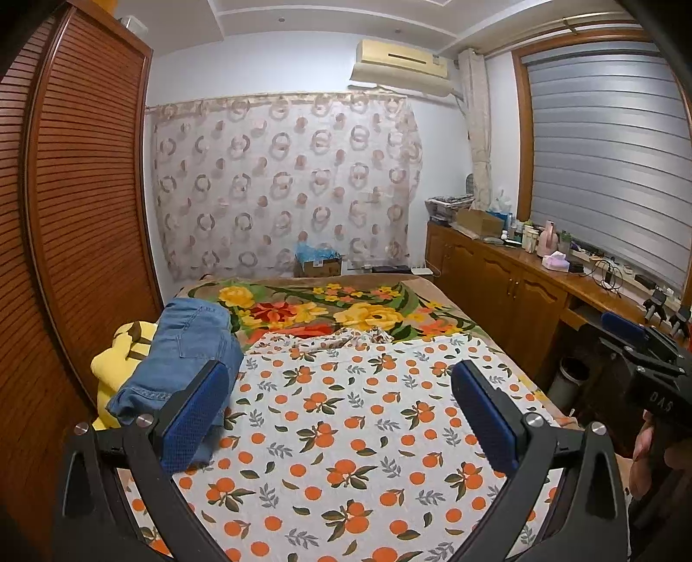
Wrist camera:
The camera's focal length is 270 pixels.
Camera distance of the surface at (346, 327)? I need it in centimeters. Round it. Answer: ~110 cm
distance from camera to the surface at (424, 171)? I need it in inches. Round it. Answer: ~80 in
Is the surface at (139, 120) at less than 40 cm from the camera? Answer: Nope
